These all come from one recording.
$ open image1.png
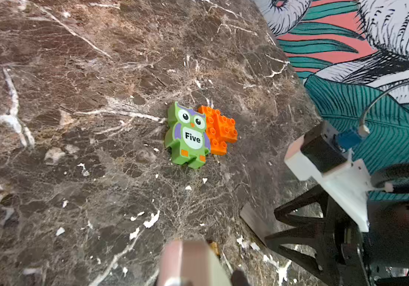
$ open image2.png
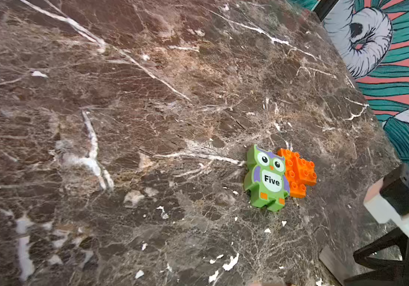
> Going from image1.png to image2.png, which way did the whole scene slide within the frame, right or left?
right
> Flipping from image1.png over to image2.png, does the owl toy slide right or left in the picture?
right
